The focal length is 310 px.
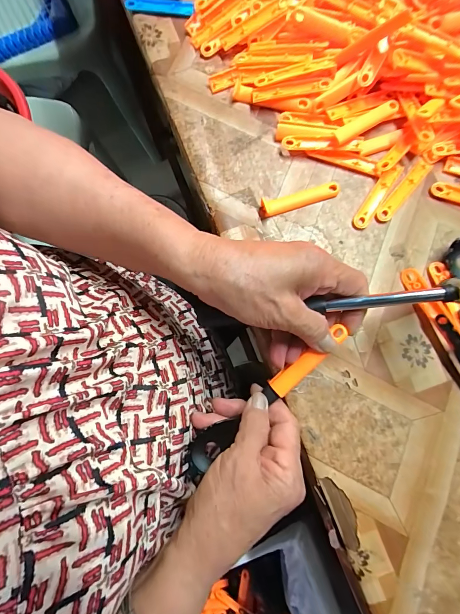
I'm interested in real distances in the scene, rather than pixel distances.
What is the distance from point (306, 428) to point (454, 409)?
0.126 m

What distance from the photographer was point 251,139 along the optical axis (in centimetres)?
31.0

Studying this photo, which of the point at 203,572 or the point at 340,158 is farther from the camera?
the point at 340,158

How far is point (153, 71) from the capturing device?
1.071ft

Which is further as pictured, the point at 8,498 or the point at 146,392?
the point at 146,392

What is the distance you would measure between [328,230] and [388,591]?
0.297 m

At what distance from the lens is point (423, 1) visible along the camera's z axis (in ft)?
0.918

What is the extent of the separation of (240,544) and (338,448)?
106 mm

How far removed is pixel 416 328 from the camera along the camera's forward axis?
0.903 ft

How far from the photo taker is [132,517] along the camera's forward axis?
189mm

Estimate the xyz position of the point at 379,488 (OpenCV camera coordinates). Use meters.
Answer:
(0.122, 0.148, 0.254)

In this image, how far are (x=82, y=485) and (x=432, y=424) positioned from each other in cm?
26.5

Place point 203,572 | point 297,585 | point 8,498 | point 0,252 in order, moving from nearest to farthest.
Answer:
point 8,498
point 0,252
point 203,572
point 297,585

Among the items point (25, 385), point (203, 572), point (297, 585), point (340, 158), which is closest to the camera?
point (25, 385)

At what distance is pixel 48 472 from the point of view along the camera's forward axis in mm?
154

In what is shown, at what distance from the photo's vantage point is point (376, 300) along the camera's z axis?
230mm

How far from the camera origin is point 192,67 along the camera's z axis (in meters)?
0.326

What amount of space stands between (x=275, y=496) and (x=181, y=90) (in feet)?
1.238

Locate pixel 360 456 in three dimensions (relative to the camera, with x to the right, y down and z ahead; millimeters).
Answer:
(108, 124, 258)

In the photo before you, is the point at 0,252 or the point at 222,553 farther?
the point at 222,553

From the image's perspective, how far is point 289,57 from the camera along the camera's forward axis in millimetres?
301

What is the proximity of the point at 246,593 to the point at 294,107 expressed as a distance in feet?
2.448

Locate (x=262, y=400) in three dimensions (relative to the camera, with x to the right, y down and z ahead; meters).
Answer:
(0.027, 0.077, 0.255)
